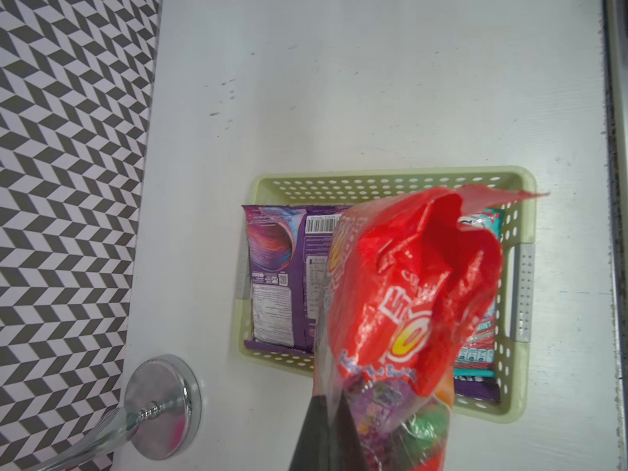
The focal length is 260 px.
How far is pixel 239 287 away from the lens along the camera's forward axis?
1.142 feet

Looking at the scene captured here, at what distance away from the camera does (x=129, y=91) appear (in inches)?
21.18

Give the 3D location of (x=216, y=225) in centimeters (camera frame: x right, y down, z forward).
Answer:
(-16.9, -1.3, 46.0)

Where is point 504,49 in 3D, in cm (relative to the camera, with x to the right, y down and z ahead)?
(23.7, -21.7, 34.3)

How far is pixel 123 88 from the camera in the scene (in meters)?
0.53

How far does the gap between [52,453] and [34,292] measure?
0.24m

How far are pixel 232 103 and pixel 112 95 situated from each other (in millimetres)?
239

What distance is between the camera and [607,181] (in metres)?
0.28

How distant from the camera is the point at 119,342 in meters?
0.50

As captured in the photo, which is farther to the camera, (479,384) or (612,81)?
(612,81)

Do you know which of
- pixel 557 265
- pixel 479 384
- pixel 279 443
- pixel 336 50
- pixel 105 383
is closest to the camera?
pixel 479 384

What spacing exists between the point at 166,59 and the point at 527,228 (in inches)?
26.41

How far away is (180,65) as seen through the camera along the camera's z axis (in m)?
0.54

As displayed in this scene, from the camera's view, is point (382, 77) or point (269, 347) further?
point (382, 77)

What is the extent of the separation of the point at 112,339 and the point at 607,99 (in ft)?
2.62

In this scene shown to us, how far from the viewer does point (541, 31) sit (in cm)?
33.1

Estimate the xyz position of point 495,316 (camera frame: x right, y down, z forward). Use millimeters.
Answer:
(177, 75, 255)

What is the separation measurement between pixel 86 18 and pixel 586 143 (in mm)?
759

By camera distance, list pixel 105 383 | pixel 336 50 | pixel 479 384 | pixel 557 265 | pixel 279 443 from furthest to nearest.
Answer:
pixel 105 383 → pixel 336 50 → pixel 279 443 → pixel 557 265 → pixel 479 384

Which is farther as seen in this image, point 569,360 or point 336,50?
point 336,50

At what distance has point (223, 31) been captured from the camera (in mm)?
510

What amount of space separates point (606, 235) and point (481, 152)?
5.81 inches

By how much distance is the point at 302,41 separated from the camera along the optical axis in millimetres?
448
